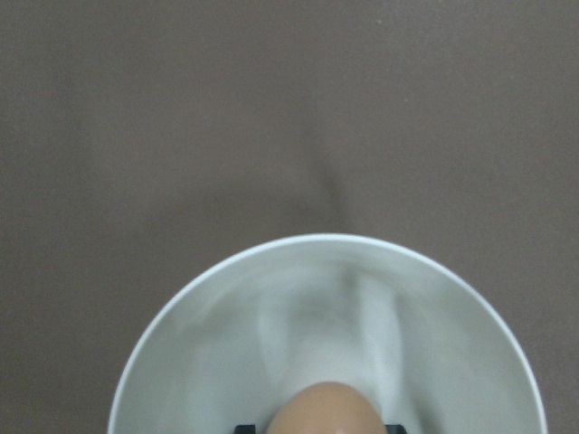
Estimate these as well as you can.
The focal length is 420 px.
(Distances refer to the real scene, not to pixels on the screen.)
I'd like to know the distance between the spot at pixel (513,39) and the spot at pixel (423,385). A rough figure will do. Answer: roughly 14 centimetres
I'd like to know the distance between the spot at pixel (561,335) and the spot at pixel (140,240). A rough figure will do. Answer: roughly 17 centimetres
I'd like to know the distance between the spot at pixel (333,407) and the spot at pixel (219,42). A rough figure will do. Answer: roughly 14 centimetres
How far does the spot at pixel (513,39) lie from the point of view of this shot? A rough figure will do. Answer: roughly 17 centimetres
Estimate the camera's range to the spot at pixel (219,42). A rough figure will do. Answer: roughly 16 centimetres
camera to the spot at pixel (561,335) distance pls
A rough figure will do. Answer: roughly 16 centimetres
